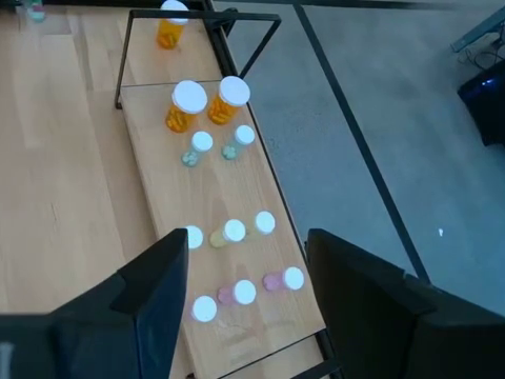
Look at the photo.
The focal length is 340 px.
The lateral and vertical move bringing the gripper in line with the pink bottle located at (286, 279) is 81 mm right and 190 mm down.
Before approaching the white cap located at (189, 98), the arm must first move 36 mm left and 7 mm up.
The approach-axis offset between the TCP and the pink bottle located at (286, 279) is 242 mm.
